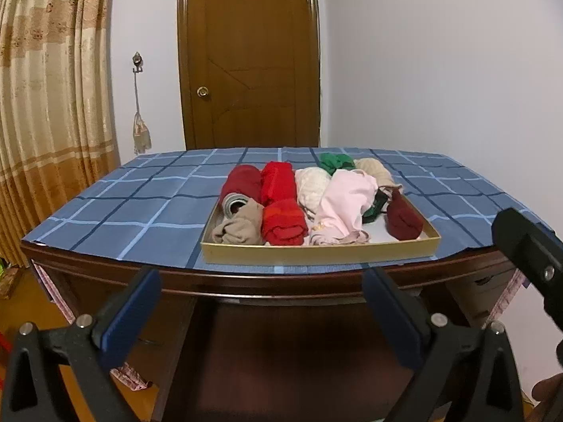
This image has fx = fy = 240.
After a pan to centre the shallow cardboard tray at (386,251) that stops halfway, on which side of centre does the shallow cardboard tray at (386,251) remain, right or left? -> Right
For someone standing in front of the camera and facing it, is the blue checked cloth at (147,211) to their left or right? -> Right
